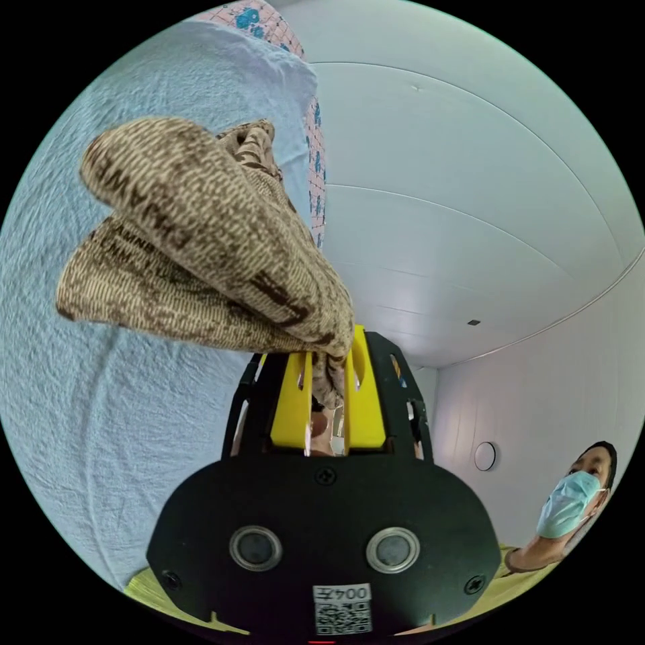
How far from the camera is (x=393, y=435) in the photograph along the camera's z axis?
0.062 m

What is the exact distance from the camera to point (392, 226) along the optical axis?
42.09 inches

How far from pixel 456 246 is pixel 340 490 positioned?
147.8cm

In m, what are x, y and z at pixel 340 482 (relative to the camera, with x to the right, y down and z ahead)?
(0.004, 0.044, 0.044)

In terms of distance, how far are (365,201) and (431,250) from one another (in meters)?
0.588

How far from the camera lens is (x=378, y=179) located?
0.800m

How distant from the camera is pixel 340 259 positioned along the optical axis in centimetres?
148.1

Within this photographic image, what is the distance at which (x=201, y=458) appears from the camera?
26.0 centimetres

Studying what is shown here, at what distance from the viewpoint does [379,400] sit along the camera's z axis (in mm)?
75

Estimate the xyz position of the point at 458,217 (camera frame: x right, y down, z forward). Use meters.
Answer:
(0.795, -0.663, 0.853)

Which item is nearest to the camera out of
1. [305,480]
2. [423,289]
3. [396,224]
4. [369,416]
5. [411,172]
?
[305,480]

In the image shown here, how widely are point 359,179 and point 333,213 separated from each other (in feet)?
0.976

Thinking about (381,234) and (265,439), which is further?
(381,234)

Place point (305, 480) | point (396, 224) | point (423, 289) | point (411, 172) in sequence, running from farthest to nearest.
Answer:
point (423, 289) > point (396, 224) > point (411, 172) > point (305, 480)

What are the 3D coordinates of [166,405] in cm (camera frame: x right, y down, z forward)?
(-21.1, 10.2, 19.0)

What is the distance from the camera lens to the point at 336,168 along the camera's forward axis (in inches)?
31.11

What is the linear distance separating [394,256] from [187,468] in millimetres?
1529

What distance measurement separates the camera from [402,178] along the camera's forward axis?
0.756 meters

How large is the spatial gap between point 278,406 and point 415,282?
1.715 meters

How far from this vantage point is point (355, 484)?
1.72 inches

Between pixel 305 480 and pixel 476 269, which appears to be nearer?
pixel 305 480

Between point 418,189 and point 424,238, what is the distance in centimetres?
36.0

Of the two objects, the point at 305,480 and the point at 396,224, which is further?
the point at 396,224
